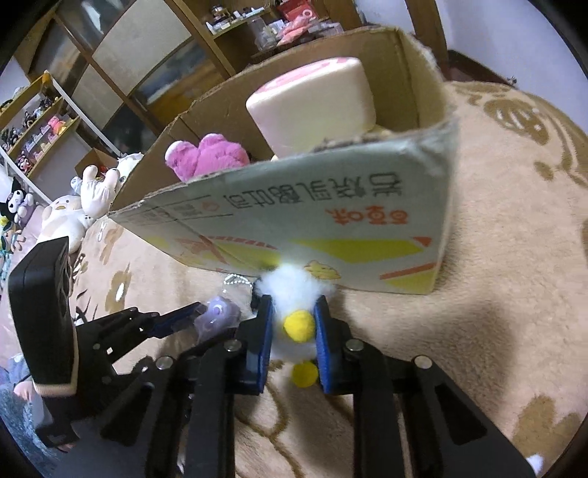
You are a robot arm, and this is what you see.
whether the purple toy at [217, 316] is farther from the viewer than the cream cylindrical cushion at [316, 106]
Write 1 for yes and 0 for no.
1
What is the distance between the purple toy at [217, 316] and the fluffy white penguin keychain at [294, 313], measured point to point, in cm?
Approximately 8.4cm.
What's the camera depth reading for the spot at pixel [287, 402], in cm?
Approximately 11.9cm.
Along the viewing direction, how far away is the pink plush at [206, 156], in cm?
Approximately 15.6cm.
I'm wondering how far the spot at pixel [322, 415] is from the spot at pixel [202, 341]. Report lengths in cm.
Approximately 10.5cm.
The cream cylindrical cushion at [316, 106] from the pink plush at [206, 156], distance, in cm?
Approximately 9.0cm.
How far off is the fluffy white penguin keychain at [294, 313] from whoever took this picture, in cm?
Approximately 10.5cm.
